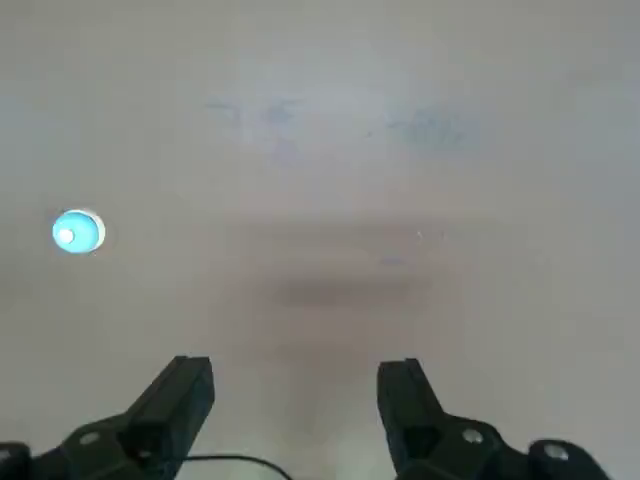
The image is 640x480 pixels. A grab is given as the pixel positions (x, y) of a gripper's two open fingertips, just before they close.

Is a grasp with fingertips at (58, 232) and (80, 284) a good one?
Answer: No

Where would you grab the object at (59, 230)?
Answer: [[69, 203], [95, 256]]

